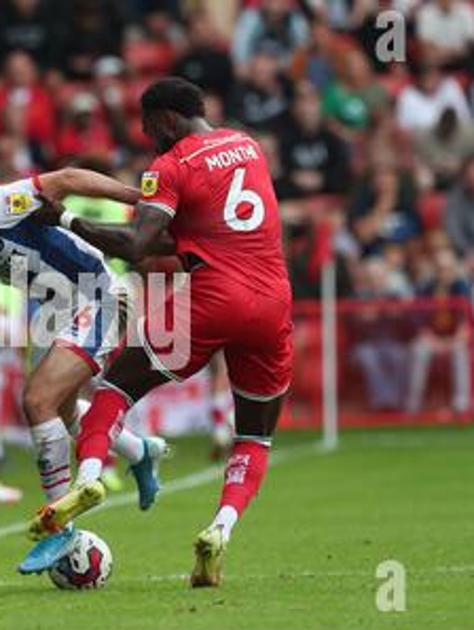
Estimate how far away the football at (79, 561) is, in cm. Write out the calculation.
Opposite edges: (97, 534), (61, 589)
Real span ≈ 30.1 cm
Span in pixels = √((97 − 61)² + (589 − 534)²) = 66 px
Focal length ≈ 2480 px
Depth = focal length × real span / span in pixels = 2480 × 30.1 / 66 = 1131.0 cm
